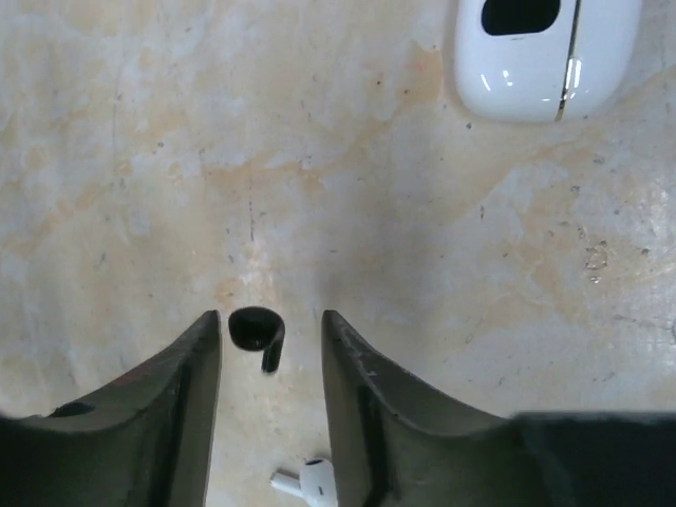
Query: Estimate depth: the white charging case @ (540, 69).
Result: Depth: 12.1 centimeters.
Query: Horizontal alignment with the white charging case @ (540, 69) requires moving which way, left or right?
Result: Right.
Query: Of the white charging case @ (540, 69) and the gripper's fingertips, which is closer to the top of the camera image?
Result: The white charging case @ (540, 69) is nearer the top of the camera image than the gripper's fingertips.
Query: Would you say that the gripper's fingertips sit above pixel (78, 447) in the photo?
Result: Yes.
